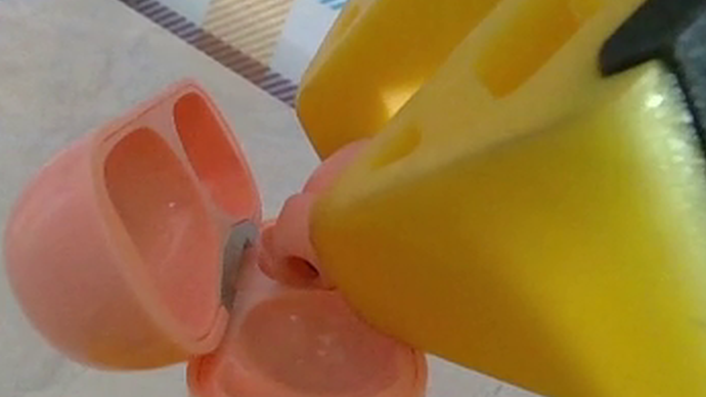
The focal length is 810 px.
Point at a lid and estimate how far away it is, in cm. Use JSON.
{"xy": [119, 228], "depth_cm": 6.1}
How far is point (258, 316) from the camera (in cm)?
7.5
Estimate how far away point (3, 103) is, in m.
0.589
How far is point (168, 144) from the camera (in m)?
0.084
